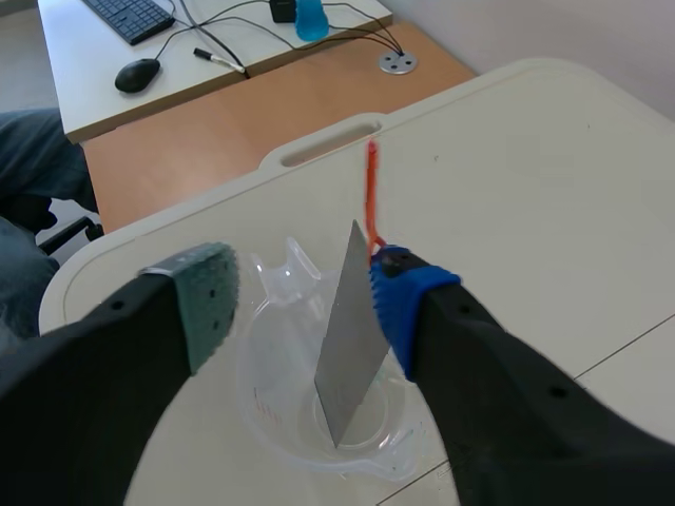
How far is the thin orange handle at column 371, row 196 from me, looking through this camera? 0.340 m
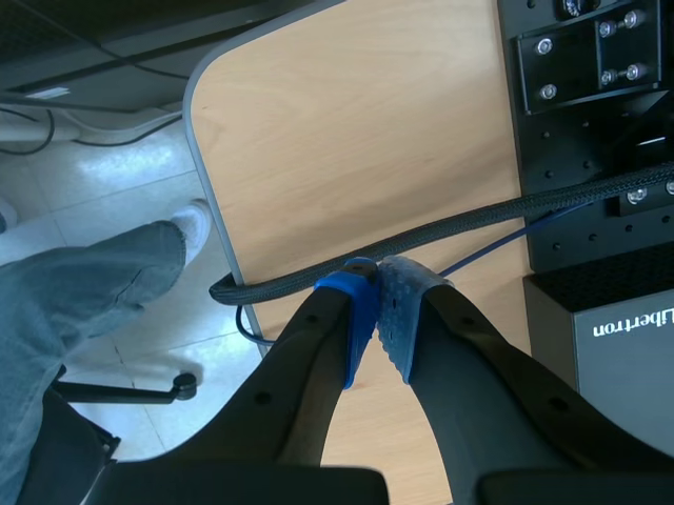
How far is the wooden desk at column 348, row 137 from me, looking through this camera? 0.317 m
